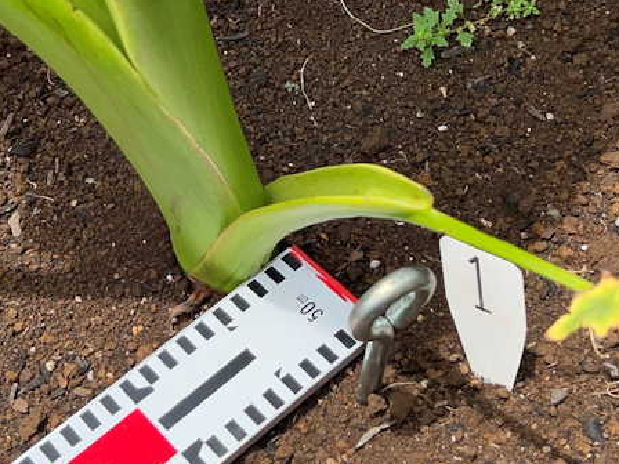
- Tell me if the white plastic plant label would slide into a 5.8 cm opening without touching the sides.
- Yep
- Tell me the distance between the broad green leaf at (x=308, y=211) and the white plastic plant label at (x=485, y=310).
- 8.8 cm
